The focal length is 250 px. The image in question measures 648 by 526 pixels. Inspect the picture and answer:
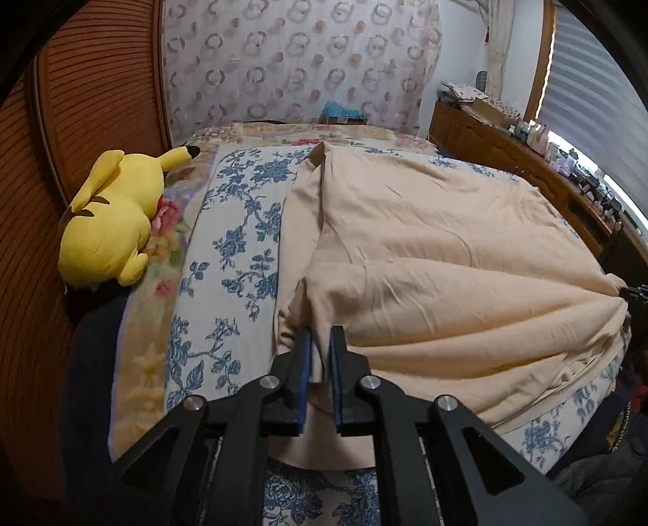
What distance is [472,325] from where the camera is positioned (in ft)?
0.468

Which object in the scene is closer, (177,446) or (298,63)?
(177,446)

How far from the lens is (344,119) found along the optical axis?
1.665 m

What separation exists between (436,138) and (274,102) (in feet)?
4.848

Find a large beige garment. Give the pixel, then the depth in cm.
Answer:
(446,251), 19.4 cm

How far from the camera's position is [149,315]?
39.3 cm

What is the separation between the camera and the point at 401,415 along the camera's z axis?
6.0 cm

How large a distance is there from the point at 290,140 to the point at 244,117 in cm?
96.0

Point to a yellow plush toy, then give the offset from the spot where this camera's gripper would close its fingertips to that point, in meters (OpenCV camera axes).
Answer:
(109, 226), offset (-0.423, -0.119, 0.225)

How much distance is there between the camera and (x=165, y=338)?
0.373m

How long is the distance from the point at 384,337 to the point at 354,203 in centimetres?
12.1

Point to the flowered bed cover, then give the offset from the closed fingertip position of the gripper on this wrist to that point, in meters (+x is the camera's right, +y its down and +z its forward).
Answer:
[226,243], offset (-0.080, -0.056, 0.070)

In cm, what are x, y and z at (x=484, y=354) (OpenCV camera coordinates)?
(11.0, 5.7, 13.4)

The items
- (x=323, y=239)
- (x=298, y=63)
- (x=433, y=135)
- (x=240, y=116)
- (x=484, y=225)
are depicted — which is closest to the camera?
(x=323, y=239)

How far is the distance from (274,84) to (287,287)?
2.009 metres

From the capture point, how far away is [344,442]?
0.105 meters

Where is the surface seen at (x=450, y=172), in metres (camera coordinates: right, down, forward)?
(0.202, -0.150, 0.329)

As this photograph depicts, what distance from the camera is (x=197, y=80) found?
4.342 ft

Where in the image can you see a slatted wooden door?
(82,101)

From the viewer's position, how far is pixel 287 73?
1.466 metres

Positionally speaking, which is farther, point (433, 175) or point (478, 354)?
point (433, 175)
